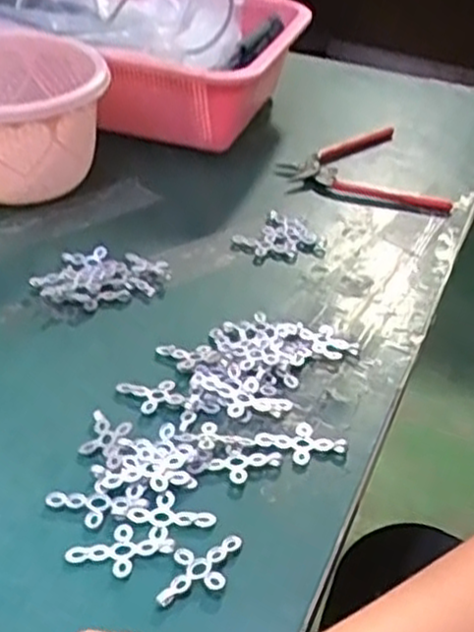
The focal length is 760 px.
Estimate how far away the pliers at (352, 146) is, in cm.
66.1
